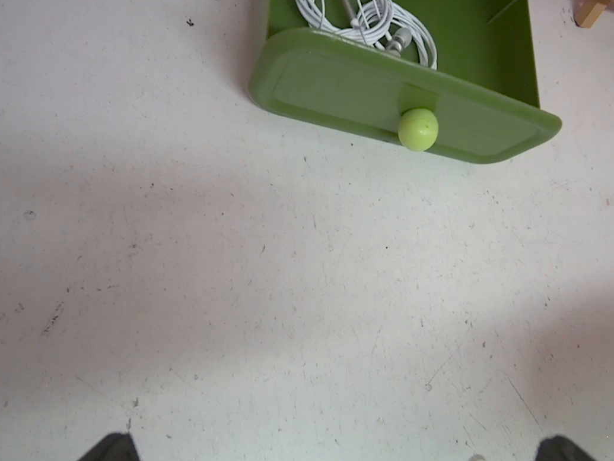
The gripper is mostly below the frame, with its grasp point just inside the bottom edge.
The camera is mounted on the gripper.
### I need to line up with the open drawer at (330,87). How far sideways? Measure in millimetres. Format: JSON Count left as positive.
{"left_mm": 8}

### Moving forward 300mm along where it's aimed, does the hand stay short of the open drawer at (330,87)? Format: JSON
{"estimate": false}

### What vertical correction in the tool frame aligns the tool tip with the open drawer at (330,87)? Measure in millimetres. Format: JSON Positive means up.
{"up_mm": 57}

